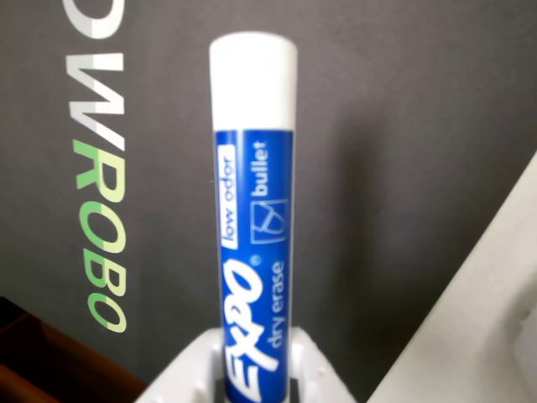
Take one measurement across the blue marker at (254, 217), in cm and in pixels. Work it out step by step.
Physical size ≈ 1.9 cm
Opposite edges: (217, 217), (292, 217)
Size in the image = 292 - 217 = 75 px
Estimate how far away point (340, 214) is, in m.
0.135
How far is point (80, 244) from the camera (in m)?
0.211
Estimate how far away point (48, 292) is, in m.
0.255
